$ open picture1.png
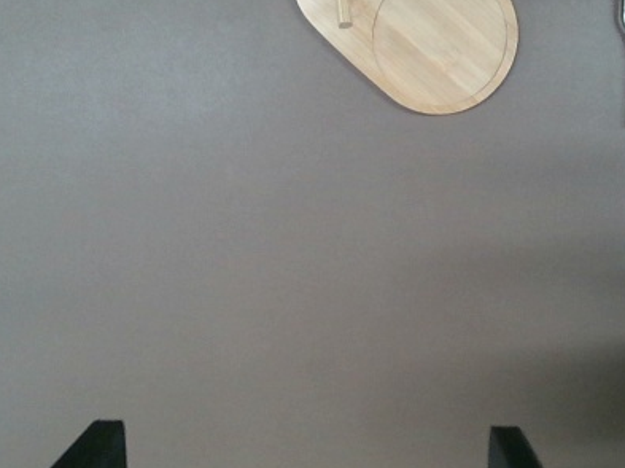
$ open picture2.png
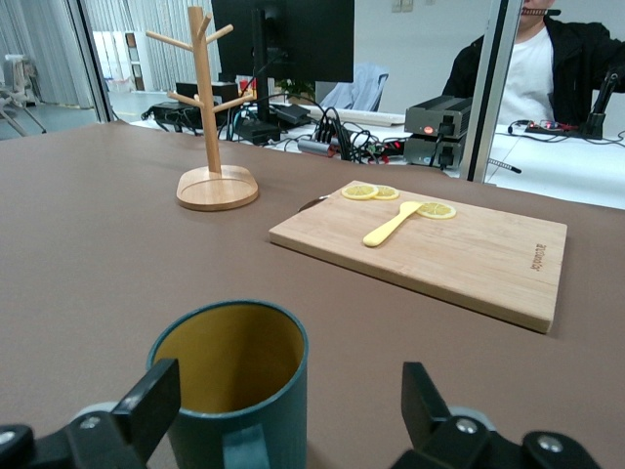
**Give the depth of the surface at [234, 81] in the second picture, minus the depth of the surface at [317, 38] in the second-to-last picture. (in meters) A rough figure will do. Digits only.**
0.79

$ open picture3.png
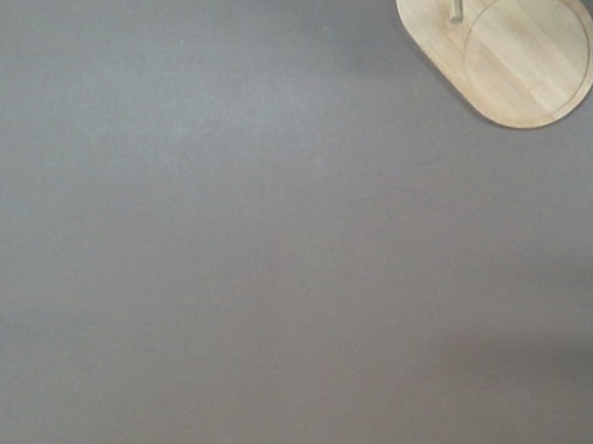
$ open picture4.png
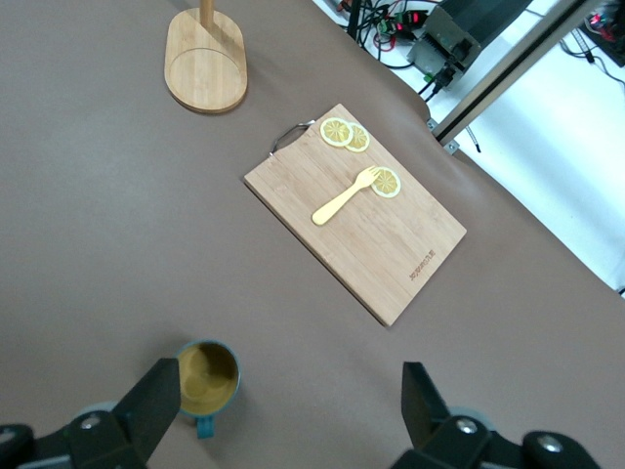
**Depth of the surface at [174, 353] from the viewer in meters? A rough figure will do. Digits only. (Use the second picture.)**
0.21

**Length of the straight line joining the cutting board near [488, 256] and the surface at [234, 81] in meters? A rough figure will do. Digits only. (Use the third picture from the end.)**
1.18

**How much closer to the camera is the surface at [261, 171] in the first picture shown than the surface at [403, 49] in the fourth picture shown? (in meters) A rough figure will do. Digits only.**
0.23

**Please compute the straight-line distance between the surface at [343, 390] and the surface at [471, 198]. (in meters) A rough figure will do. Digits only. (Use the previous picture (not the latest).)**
0.25

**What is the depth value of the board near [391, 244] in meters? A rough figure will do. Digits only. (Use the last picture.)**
0.63

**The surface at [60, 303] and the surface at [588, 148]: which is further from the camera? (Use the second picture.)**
surface at [588, 148]

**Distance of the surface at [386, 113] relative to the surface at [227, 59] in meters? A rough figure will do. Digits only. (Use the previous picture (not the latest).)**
0.17

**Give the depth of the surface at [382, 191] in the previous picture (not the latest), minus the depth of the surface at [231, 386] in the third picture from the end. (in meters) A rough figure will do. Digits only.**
0.35

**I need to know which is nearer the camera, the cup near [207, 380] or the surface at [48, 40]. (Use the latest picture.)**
cup near [207, 380]

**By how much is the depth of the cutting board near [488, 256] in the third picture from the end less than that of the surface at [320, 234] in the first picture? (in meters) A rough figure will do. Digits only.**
0.15

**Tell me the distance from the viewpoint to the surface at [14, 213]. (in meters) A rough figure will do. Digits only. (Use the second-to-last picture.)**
0.68

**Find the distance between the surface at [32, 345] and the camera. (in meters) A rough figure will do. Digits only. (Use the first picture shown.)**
0.63

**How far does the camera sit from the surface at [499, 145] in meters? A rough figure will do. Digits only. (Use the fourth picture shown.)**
0.80

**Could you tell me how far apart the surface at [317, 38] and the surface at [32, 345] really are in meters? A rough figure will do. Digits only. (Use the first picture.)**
0.41

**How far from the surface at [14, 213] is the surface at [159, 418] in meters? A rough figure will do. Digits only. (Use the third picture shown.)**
0.27

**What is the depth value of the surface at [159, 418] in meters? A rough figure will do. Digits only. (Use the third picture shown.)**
0.67

